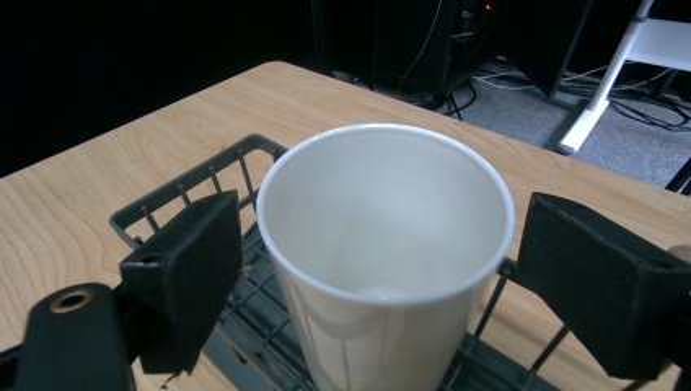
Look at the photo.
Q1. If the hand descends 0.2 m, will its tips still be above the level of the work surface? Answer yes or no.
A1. no

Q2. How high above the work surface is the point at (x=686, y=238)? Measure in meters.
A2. 0.000 m

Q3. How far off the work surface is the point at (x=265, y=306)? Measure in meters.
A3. 0.027 m

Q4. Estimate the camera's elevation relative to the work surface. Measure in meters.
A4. 0.219 m

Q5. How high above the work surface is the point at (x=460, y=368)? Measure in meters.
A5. 0.046 m

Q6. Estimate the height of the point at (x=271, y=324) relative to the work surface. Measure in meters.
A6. 0.026 m

